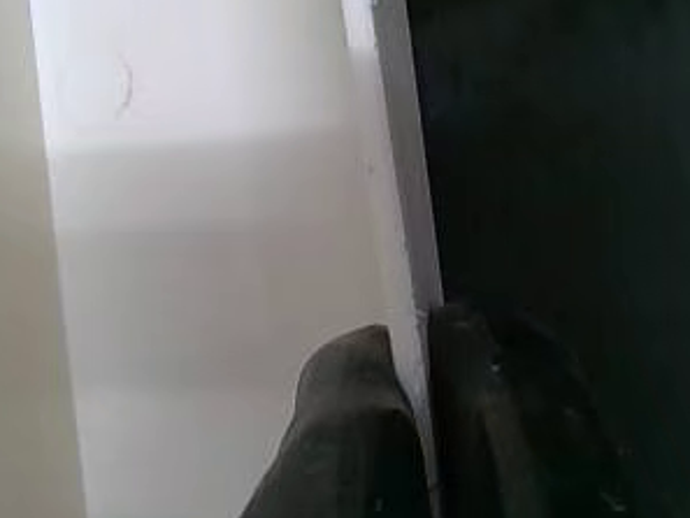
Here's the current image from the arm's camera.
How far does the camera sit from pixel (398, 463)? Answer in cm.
6.9

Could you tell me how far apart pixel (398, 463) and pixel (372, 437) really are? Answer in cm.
0.3

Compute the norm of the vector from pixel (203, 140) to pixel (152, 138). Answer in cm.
1.0

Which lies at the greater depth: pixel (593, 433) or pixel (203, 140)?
pixel (203, 140)

